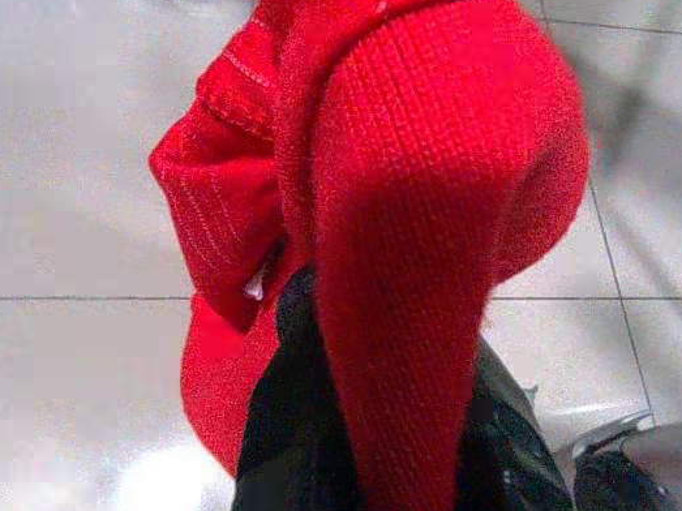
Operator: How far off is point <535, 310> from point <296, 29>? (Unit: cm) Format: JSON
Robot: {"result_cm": 74.4}
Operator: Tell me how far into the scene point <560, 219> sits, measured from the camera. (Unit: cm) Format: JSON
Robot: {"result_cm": 7.0}
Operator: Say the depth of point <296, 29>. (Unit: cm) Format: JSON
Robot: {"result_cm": 6.6}
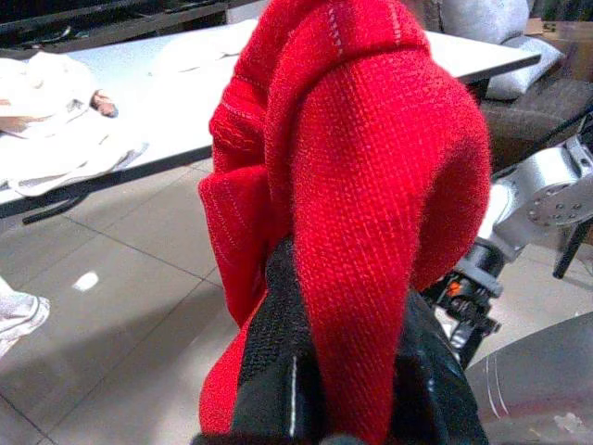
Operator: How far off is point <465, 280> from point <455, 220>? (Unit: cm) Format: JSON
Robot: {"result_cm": 25.9}
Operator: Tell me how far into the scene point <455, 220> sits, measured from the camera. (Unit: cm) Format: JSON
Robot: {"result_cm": 7.1}
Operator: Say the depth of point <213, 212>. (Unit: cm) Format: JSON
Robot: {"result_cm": 10.7}
